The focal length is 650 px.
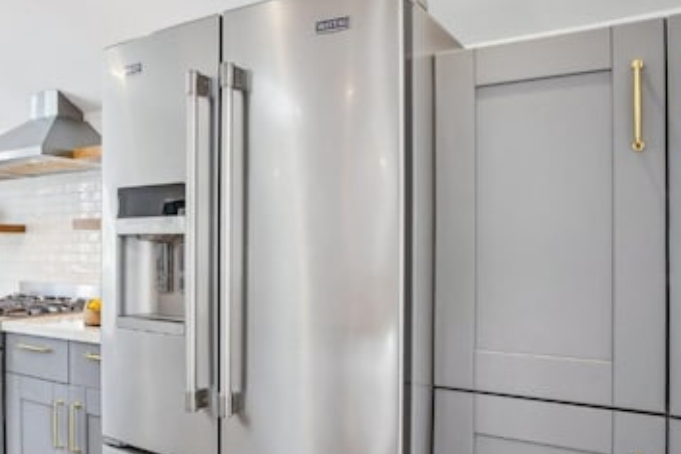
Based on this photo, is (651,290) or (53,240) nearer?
(651,290)

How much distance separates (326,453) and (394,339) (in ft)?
1.09

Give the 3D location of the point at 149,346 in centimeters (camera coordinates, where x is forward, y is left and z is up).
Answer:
(185, 57, -35)

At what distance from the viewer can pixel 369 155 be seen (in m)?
1.57

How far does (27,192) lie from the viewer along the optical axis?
3656mm

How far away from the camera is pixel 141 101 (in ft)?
6.21

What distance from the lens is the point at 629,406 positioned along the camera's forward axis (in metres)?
1.52

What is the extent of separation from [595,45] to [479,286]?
61 centimetres

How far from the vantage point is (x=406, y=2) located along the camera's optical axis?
1593 mm

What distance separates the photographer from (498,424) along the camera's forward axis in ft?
5.35

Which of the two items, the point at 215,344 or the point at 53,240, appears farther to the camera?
the point at 53,240

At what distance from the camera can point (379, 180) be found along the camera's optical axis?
1555mm

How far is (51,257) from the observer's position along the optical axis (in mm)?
3517

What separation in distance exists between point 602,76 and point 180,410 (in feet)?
4.47

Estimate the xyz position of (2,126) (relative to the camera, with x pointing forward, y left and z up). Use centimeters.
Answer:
(369, 205, 61)

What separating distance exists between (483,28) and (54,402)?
6.91 ft

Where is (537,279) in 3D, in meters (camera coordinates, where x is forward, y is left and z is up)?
(1.62, -0.45, -0.12)

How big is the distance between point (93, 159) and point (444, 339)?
2017 mm

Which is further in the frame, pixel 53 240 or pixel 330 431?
pixel 53 240

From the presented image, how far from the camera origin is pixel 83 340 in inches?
92.1

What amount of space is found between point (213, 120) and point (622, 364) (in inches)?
45.0
